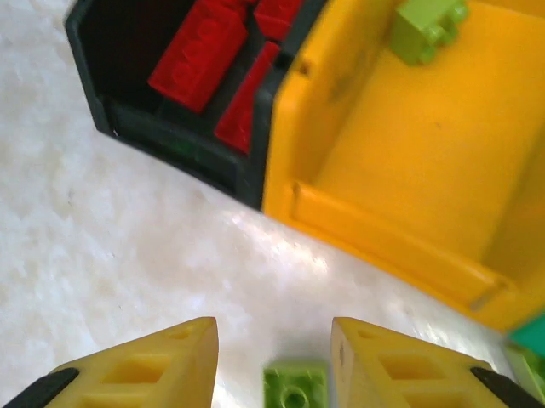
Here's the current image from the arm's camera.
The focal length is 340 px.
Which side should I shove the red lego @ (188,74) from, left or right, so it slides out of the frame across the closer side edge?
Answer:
Right.
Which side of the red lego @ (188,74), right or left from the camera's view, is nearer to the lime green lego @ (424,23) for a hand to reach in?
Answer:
Right.
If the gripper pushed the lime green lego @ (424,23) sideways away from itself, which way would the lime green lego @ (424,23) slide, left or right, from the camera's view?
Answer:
Right.
